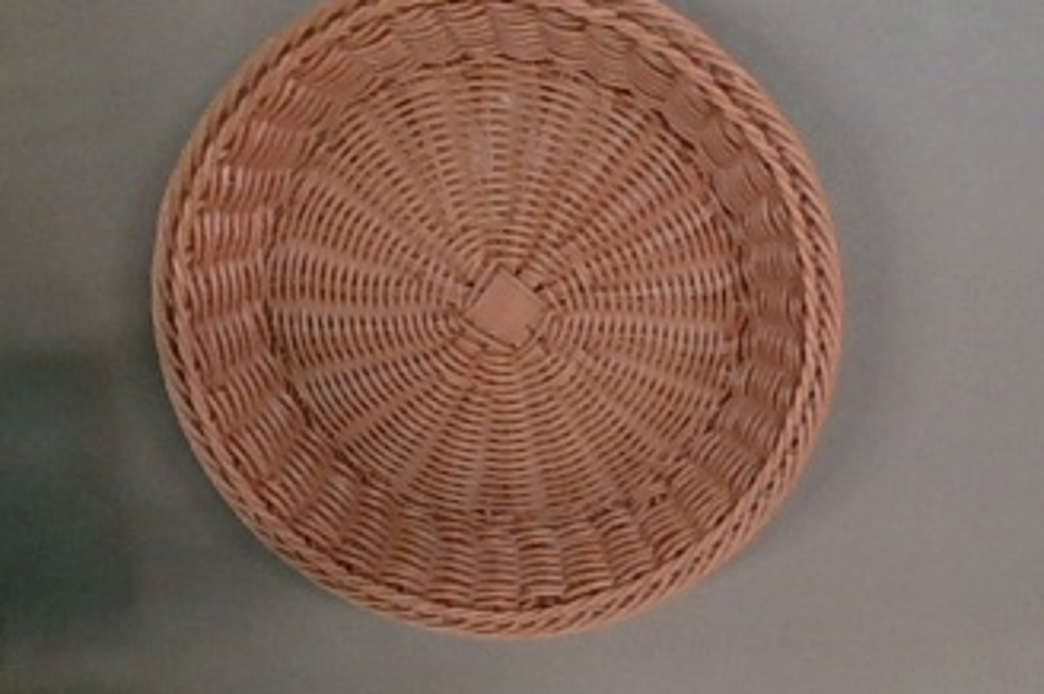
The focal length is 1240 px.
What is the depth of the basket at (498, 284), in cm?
52.4
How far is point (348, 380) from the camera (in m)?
0.57
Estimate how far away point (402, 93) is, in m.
0.53
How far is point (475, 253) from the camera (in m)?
0.55
